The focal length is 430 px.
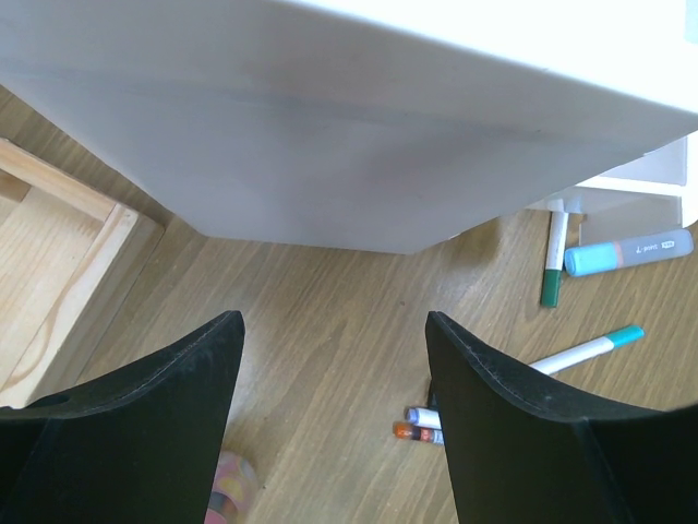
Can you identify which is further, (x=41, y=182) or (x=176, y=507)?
(x=41, y=182)

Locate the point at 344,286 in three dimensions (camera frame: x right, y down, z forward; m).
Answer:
(-0.006, 0.015, 0.329)

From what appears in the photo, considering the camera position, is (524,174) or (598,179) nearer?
(524,174)

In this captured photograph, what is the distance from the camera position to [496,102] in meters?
0.092

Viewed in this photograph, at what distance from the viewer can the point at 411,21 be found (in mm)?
71

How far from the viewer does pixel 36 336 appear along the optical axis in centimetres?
25.1

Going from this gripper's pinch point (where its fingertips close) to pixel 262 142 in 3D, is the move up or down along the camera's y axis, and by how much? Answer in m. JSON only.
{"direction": "up", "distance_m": 0.055}

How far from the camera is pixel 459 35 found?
74 millimetres

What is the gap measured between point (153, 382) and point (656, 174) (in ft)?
0.814

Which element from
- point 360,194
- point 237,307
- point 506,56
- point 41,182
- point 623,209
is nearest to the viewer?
point 506,56

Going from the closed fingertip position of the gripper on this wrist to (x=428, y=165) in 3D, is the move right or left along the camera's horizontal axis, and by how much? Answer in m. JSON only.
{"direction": "right", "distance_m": 0.030}

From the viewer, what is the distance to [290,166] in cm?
14.5

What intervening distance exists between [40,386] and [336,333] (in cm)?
19.1

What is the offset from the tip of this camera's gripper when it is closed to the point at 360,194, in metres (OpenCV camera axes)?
(0.010, -0.048, 0.025)

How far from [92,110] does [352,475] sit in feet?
0.963

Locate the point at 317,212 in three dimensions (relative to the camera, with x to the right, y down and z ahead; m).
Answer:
(-0.017, -0.027, 0.210)

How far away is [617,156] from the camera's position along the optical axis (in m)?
0.115

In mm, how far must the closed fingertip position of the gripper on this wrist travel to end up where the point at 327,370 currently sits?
184

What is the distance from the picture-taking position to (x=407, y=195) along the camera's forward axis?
0.554 feet

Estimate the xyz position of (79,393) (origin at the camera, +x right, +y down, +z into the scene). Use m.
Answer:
(-0.051, 0.024, 0.080)

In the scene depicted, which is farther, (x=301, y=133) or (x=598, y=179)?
(x=598, y=179)

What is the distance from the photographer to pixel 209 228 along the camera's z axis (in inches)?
11.15

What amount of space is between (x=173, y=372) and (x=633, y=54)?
0.116 m

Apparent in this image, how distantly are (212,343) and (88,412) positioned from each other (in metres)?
0.053

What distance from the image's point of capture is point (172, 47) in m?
0.082

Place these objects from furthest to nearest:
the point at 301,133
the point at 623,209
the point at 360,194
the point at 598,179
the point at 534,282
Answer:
the point at 534,282 → the point at 623,209 → the point at 598,179 → the point at 360,194 → the point at 301,133

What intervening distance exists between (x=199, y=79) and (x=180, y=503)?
95 millimetres
